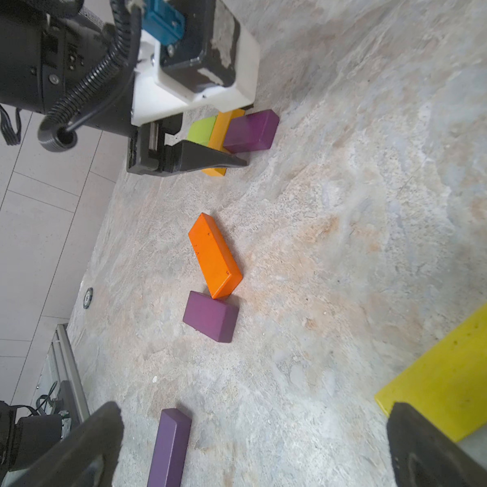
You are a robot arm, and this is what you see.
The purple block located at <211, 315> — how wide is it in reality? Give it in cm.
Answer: roughly 3.0 cm
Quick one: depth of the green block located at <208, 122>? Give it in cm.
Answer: I'd estimate 33.0 cm.
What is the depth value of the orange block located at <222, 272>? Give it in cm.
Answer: The orange block located at <222, 272> sits about 23.8 cm away.
